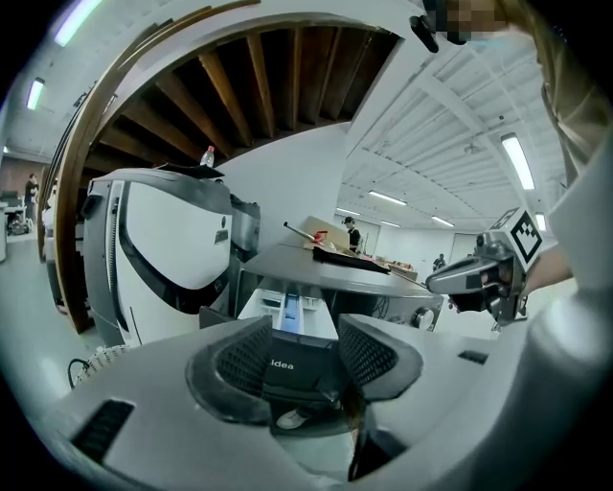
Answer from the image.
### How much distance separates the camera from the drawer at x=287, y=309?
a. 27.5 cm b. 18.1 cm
a.

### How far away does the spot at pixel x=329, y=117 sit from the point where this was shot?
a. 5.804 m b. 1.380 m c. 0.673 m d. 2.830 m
b.

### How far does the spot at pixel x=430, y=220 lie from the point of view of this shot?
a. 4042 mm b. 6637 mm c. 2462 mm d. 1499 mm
a.

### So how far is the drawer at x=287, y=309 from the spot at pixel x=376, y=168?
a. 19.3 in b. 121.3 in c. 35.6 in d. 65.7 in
b.

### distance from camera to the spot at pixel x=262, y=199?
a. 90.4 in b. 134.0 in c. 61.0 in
c.

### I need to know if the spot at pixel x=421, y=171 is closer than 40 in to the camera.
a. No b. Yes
a.

